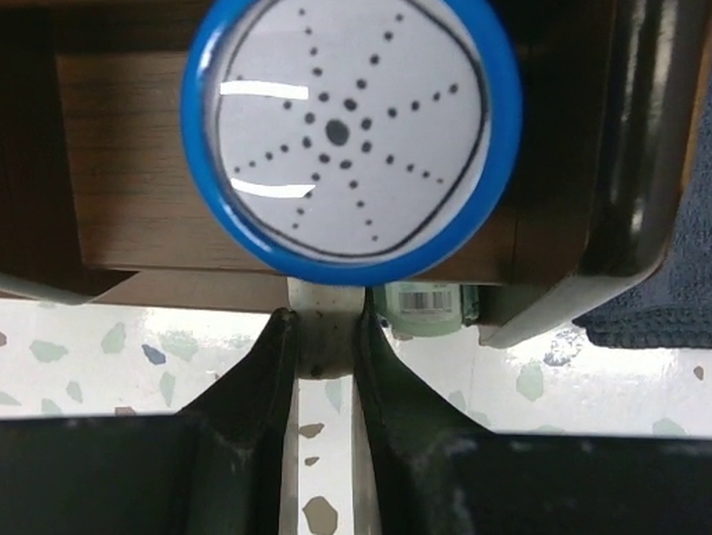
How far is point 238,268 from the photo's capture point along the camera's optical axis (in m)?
0.12

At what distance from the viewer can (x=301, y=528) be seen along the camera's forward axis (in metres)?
0.23

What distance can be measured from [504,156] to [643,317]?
14.1 cm

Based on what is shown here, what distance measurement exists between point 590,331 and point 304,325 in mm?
101

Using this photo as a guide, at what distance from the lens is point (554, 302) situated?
3.17 inches

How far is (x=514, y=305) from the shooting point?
0.335 feet

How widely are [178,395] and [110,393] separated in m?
0.03

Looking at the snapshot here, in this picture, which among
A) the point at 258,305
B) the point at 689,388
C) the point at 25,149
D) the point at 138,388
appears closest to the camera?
the point at 25,149

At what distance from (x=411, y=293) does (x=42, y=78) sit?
9.6cm

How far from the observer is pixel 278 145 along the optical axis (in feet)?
0.21

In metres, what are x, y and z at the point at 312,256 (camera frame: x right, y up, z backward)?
(-0.005, 0.001, -0.067)

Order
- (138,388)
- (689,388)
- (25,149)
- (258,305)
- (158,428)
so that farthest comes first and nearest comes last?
1. (138,388)
2. (689,388)
3. (258,305)
4. (25,149)
5. (158,428)

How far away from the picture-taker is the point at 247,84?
6.0cm

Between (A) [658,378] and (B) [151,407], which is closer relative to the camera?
(A) [658,378]

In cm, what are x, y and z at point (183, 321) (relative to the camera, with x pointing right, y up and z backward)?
(-6.9, -2.2, -21.5)

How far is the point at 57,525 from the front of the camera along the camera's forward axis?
0.03 m

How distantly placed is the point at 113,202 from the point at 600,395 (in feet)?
0.58

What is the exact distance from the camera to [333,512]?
0.742 ft

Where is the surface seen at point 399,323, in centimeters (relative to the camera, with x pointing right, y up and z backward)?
(1.1, -1.5, -14.8)

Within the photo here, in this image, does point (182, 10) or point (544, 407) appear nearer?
point (182, 10)

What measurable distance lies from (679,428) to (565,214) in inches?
6.75

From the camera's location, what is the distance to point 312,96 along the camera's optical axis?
6.0cm

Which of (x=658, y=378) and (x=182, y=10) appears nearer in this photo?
(x=182, y=10)
